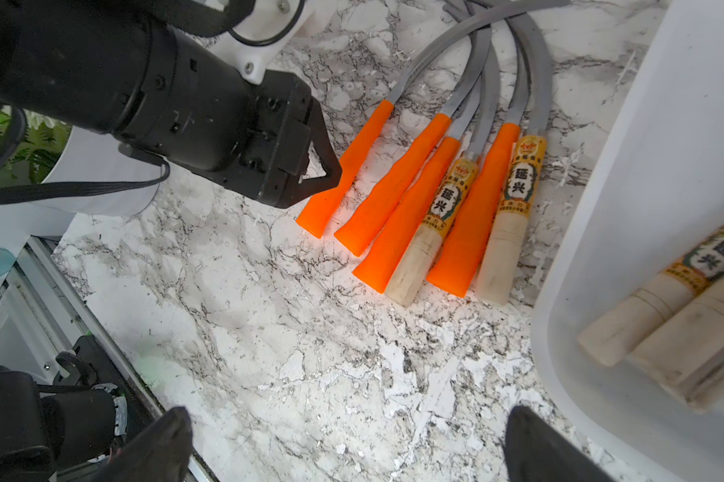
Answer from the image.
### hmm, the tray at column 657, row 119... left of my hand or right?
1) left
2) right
2) right

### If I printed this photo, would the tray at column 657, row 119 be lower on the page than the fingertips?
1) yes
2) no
2) no

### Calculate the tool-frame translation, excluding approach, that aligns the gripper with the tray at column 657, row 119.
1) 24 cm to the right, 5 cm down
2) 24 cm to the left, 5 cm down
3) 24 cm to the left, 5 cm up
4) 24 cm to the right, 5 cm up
4) 24 cm to the right, 5 cm up

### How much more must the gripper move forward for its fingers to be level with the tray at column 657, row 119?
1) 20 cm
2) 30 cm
1) 20 cm

